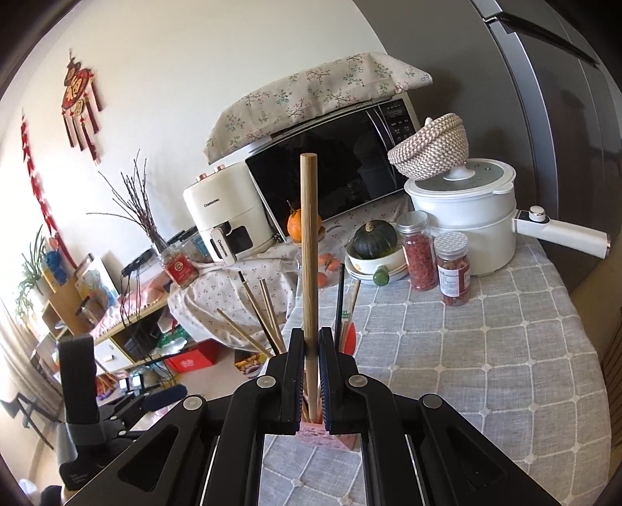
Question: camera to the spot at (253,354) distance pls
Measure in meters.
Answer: roughly 0.770 m

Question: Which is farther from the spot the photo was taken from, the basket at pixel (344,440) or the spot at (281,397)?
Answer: the basket at pixel (344,440)

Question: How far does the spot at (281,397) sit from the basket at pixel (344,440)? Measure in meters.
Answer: roughly 0.227 m

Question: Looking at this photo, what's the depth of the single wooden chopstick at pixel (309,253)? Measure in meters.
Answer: roughly 0.099 m

